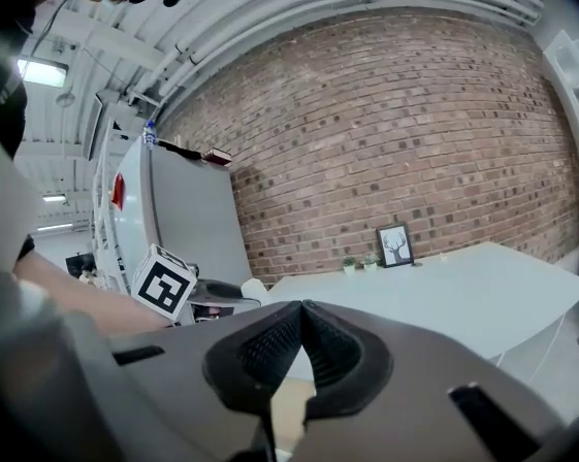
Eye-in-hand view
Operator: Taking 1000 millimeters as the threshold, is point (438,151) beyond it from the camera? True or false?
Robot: False
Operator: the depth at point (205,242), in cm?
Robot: 70.8 centimeters
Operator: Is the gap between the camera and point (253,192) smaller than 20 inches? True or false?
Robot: False
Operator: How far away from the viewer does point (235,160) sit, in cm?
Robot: 98.4 centimeters
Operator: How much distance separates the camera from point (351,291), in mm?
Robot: 585 millimeters
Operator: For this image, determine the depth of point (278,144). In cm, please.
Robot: 85.5 centimeters
